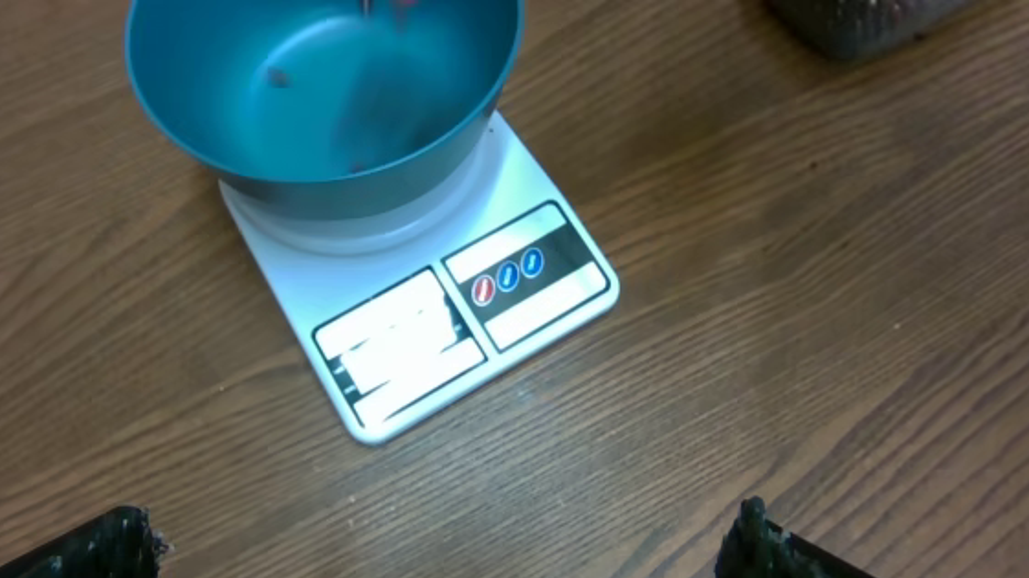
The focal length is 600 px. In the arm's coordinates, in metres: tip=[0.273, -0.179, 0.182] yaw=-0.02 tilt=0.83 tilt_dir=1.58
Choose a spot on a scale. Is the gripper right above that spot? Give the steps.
Scale: pixel (430, 290)
Where the gripper would land: (453, 555)
Error right in the image ≈ -0.011 m
Error up in the image ≈ 0.122 m
Image right, in the arm's axes = (cos(yaw), sin(yaw)) = (cos(-0.02), sin(-0.02)) = (1.000, -0.020)
Image up, in the arm's axes = (-sin(yaw), cos(yaw)) = (0.020, 1.000)
Move = error right × image right + error up × image up = -0.011 × (1.000, -0.020) + 0.122 × (0.020, 1.000) = (-0.009, 0.122) m
Target = tip + move = (0.273, -0.179) + (-0.009, 0.122) = (0.264, -0.057) m
Distance to move = √((-0.009)² + 0.122²) = 0.122 m
Lined up (within 0.02 m)? 0.122 ≥ 0.02, so no
